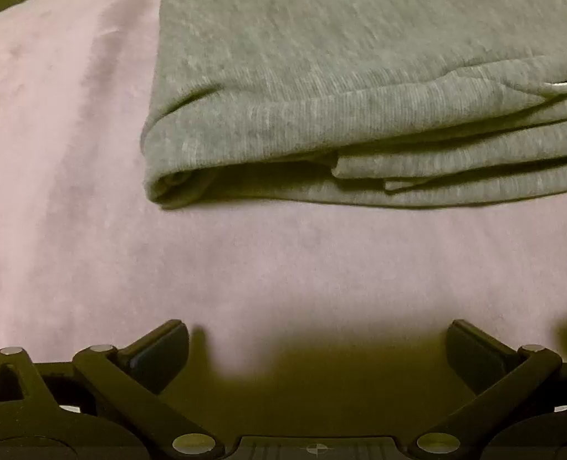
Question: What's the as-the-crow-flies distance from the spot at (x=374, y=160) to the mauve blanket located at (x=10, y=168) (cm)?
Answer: ~20.8 centimetres

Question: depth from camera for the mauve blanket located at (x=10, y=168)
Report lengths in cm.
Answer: ~21.1 centimetres

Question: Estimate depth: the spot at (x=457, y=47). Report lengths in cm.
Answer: ~14.7 centimetres

